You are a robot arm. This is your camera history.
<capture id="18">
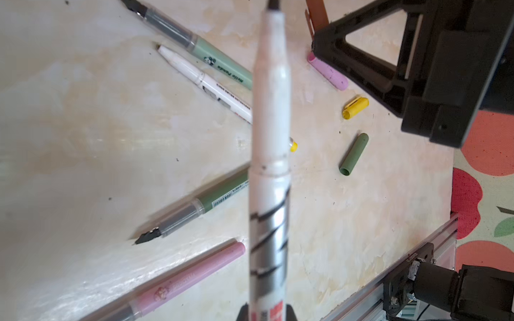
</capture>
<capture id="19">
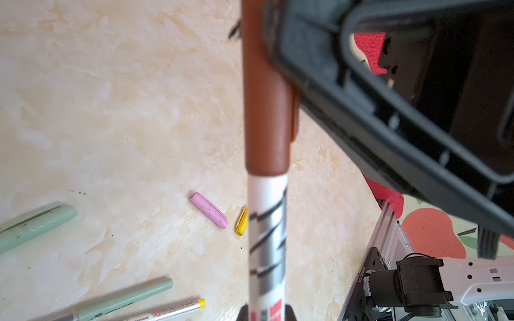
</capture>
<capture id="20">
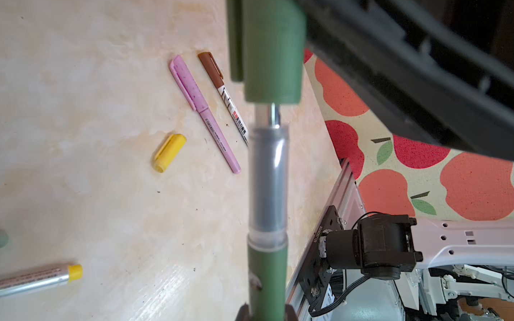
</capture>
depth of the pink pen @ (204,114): 28 cm.
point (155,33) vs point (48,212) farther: Point (155,33).
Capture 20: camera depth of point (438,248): 31 cm.
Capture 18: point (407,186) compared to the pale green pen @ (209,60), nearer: The pale green pen @ (209,60).
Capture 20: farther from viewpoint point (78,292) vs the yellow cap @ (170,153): The yellow cap @ (170,153).
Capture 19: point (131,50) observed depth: 34 cm.
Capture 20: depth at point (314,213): 45 cm.
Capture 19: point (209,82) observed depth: 41 cm.
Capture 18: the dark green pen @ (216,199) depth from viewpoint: 17 cm.
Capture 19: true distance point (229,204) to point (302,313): 19 cm.
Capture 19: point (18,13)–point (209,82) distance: 22 cm.
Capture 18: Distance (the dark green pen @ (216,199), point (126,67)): 9 cm.
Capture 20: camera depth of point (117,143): 21 cm.
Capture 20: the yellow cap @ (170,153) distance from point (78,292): 12 cm.
